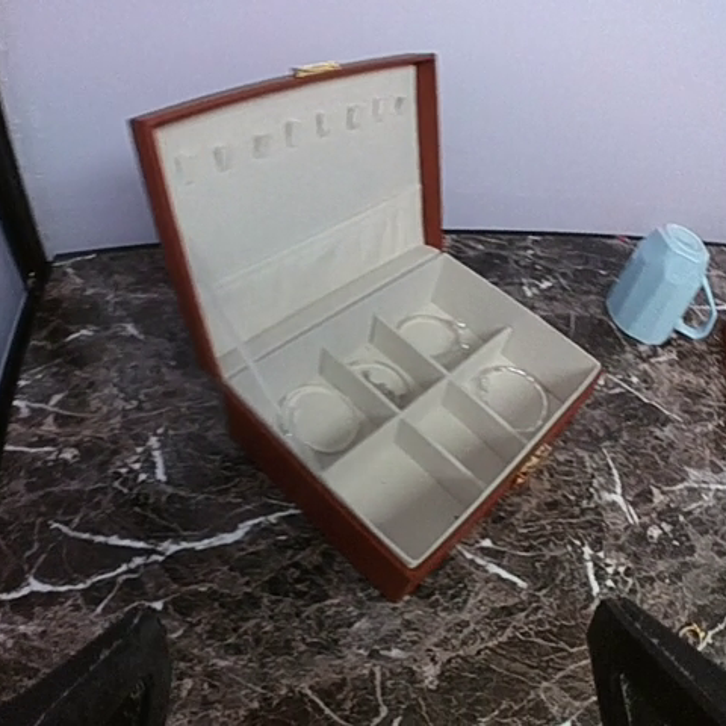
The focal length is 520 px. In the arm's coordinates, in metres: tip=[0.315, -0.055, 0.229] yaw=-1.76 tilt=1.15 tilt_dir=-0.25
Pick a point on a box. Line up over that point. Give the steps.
Box: pixel (437, 386)
Spot straight below the gripper: (329, 710)
Error right in the image ~ 0.069 m
Error up in the image ~ 0.217 m
Image right, in the arm's axes = (cos(yaw), sin(yaw)) = (cos(-1.76), sin(-1.76)) = (-0.188, -0.982)
Image up, in the arm's axes = (-sin(yaw), cos(yaw)) = (0.982, -0.188)
Move = error right * image right + error up * image up = 0.069 * (-0.188, -0.982) + 0.217 * (0.982, -0.188) = (0.200, -0.109) m
Goal = tip + move = (0.315, -0.055) + (0.200, -0.109) = (0.515, -0.164) m
Distance to move = sqrt(0.200**2 + (-0.109)**2) = 0.228 m
Lined up already (within 0.02 m)? 0.228 >= 0.02, so no
